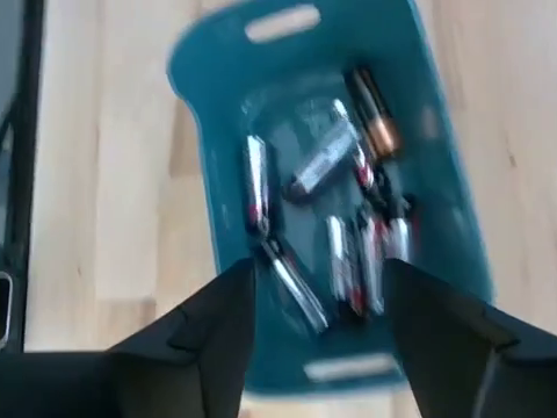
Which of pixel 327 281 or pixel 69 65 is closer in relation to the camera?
pixel 327 281

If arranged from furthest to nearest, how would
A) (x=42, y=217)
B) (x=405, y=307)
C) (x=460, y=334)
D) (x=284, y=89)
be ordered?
(x=42, y=217) → (x=284, y=89) → (x=405, y=307) → (x=460, y=334)

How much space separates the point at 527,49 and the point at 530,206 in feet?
0.252

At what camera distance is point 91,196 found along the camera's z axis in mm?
238

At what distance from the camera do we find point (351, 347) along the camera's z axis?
0.546ft

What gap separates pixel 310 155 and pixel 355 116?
3.0 centimetres

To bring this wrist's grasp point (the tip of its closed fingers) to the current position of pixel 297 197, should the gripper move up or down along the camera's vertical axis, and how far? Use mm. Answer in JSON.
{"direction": "up", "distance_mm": 25}

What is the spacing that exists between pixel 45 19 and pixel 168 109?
0.442 feet

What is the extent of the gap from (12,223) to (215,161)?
0.160 metres

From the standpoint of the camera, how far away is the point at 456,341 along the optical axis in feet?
0.223

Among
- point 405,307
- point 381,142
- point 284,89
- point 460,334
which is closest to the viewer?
point 460,334

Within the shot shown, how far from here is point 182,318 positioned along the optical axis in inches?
2.68

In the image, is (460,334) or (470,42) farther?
(470,42)

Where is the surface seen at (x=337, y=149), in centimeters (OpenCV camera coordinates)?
(2.9, -3.0, 19.0)

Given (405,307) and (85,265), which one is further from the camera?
(85,265)

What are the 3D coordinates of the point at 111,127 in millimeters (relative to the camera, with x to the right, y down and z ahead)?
(-106, -52, 242)

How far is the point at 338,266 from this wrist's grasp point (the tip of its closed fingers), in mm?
72

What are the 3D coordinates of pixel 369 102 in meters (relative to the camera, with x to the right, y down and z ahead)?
(0.045, -0.052, 0.184)

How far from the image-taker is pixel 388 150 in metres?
0.179

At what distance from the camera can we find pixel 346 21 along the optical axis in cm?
16.9

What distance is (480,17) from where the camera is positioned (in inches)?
7.39

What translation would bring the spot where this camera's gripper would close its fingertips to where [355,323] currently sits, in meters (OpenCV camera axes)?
(0.023, 0.034, 0.065)

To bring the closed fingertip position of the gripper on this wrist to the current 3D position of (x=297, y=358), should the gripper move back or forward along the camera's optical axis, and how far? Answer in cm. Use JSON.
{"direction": "forward", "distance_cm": 5.4}

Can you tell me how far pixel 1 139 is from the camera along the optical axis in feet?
0.864

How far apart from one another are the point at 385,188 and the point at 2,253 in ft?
0.779

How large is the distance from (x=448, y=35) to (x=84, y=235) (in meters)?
0.236

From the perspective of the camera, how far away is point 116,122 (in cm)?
24.1
